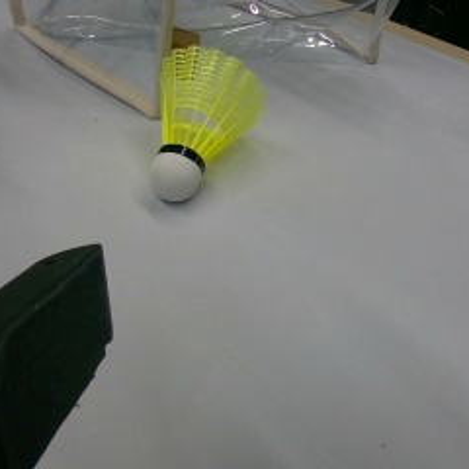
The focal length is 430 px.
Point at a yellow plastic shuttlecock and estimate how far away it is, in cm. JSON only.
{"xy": [210, 86], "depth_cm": 22.9}
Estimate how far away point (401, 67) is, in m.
0.391
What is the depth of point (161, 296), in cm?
18.5
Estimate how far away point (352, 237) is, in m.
0.222
